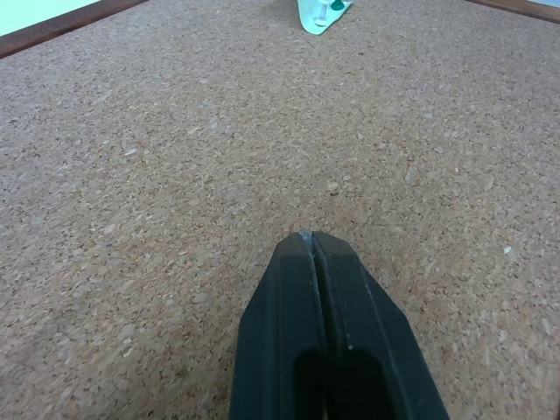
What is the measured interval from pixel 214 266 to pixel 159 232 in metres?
0.022

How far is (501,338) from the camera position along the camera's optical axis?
0.090 m

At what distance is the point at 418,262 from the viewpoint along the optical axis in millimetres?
103

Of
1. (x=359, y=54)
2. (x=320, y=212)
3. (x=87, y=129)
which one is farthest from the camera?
(x=359, y=54)

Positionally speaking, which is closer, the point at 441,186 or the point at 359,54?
the point at 441,186

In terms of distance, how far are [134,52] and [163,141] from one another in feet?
0.252

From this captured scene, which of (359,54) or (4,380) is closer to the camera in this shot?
(4,380)

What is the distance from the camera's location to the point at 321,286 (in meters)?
0.075

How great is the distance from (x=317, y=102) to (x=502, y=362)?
0.116 metres

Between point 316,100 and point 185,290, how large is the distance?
101mm

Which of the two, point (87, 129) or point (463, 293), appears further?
point (87, 129)

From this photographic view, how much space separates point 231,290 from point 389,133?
91mm

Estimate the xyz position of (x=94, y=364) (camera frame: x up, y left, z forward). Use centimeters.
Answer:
(-3.8, 4.6, 8.4)

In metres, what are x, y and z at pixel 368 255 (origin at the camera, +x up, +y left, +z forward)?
(-0.013, -0.027, 0.104)

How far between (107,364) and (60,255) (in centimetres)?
3.9

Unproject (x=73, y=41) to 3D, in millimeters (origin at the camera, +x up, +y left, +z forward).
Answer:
(93, 113, 185)

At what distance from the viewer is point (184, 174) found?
0.406ft

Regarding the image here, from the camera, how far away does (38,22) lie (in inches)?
7.68

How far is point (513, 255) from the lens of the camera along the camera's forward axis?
0.345 ft

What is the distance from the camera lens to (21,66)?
0.168 metres

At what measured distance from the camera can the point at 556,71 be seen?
0.565 ft

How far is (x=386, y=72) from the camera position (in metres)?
0.169

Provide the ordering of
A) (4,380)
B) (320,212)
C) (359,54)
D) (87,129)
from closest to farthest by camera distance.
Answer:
(4,380) → (320,212) → (87,129) → (359,54)
